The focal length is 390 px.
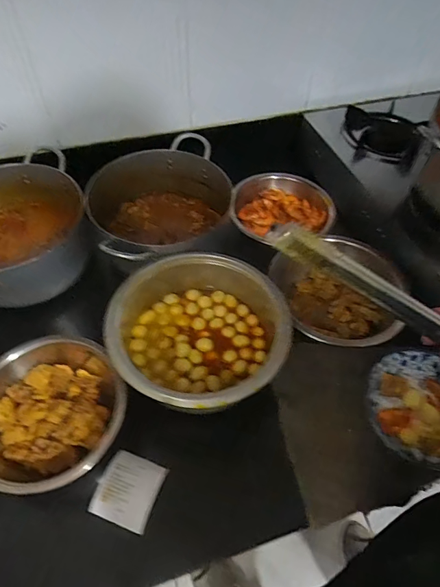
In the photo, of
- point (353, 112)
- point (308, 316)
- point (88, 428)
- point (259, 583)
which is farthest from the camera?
point (259, 583)

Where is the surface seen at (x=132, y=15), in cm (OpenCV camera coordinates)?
(-18.6, -59.1, 82.8)

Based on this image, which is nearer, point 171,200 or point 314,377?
point 314,377

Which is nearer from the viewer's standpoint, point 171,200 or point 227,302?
point 227,302

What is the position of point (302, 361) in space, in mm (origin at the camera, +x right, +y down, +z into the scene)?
(148, 122, 698)

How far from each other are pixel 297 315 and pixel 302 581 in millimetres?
870

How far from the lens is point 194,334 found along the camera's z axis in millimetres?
663

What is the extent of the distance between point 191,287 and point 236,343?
0.144 metres

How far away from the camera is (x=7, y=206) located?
80.8 centimetres

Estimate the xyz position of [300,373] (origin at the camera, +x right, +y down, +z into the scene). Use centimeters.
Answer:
(14.2, 14.1, 68.5)

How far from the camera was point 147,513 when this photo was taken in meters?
0.545

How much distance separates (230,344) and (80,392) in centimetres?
24.9

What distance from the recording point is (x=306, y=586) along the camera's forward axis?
3.615ft

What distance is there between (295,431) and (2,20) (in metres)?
0.873

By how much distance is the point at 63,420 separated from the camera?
0.568m

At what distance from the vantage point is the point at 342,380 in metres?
0.678

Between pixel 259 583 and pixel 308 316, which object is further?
pixel 259 583

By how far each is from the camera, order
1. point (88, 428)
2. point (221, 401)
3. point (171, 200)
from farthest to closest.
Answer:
point (171, 200), point (88, 428), point (221, 401)

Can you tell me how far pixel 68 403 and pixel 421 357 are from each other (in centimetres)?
54.9

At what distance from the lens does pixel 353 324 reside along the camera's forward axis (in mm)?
714

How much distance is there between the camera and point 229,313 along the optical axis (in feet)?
2.264

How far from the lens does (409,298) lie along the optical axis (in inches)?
14.93

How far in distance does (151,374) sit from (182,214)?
37.2 centimetres
